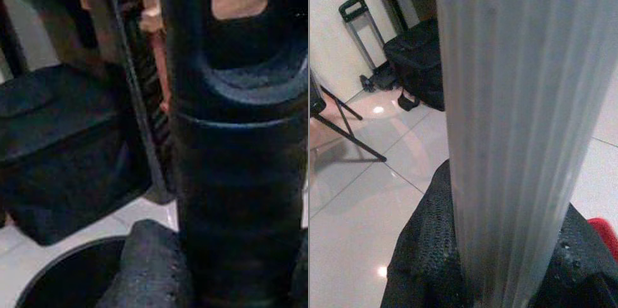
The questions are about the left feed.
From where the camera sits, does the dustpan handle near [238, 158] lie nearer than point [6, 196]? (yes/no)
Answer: Yes
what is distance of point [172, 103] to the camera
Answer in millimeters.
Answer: 82 mm
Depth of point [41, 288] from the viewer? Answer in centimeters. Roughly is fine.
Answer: 75 cm
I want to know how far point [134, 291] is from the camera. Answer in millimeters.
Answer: 74 mm
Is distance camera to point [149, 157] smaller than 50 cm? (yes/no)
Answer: No
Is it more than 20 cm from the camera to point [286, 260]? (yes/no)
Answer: No
